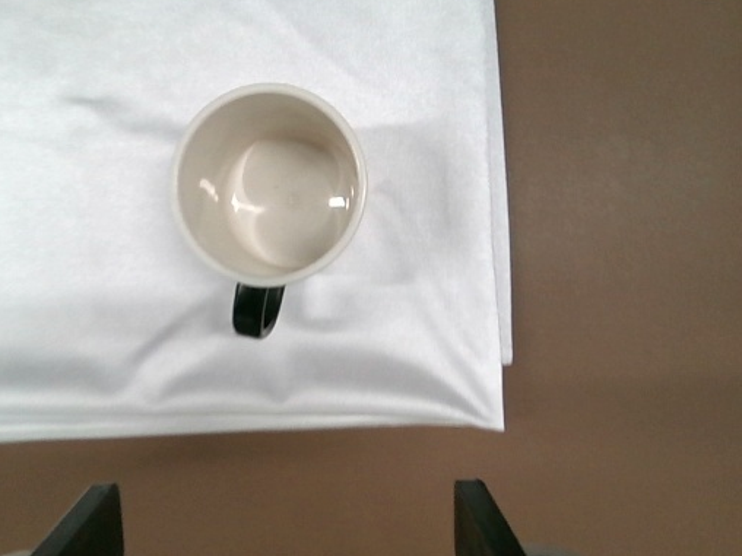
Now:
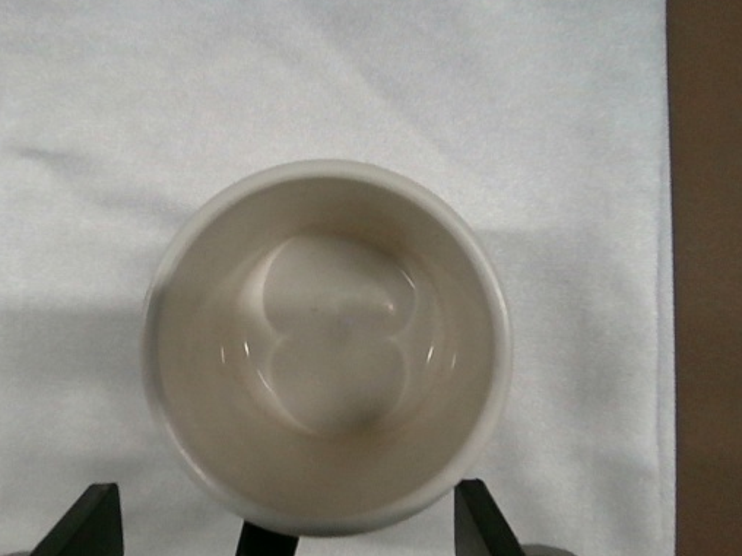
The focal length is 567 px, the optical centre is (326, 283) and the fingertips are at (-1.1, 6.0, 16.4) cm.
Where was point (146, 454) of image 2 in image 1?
[178, 292]
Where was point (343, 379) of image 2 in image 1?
[298, 230]
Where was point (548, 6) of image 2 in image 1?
out of view
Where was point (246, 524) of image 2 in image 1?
[239, 285]
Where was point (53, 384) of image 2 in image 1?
[114, 251]
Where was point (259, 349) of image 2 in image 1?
[244, 215]
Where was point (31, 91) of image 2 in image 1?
[75, 58]
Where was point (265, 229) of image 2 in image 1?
[236, 135]
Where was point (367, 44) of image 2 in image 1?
[296, 5]
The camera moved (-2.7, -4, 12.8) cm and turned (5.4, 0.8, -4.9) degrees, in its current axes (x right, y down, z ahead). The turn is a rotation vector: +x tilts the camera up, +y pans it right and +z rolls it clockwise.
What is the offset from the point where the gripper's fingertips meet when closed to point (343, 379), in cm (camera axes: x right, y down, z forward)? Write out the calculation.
Same point in image 1: (298, 230)
Lens distortion: small
Corrected for the turn = (298, 230) rotated by (-5.4, -0.8, 4.9) degrees = (293, 281)
Shift in y = 281 - 379 = -98 px
Pixels from centre = 281 - 283 = -2 px
Depth = (focal length × move down - pixels from centre × move ahead) / shift = (567 × (-4) - (-2) × 12.8) / (-98) = (-2268 - (-25.6)) / (-98) = -2242.4 / (-98) = 22.9 cm
Right of the camera = (x - centre x) × depth / focal length = (343 - 326) × 22.9 / 567 = 0.7 cm
Down from the camera = (y - centre y) × depth / focal length = (379 - 283) × 22.9 / 567 = 3.9 cm
From the fingertips = (right, down, depth) - fingertips = (0.7, 3.9, 22.9) - (-1.1, 6.0, 16.4) = (1.8, -2.1, 6.5) cm
Between the fingers? no
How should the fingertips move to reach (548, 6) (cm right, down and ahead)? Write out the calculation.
Same point in image 1: out of view, so can't triangulate
Depth ≈ 22.6 cm
Right of the camera ≈ 9.0 cm
Down from the camera ≈ -11.2 cm
From the fingertips = (right, down, depth) - fingertips = (9.0, -11.2, 22.6) - (-1.1, 6.0, 16.4) = (10.1, -17.2, 6.2) cm
Between the fingers? no
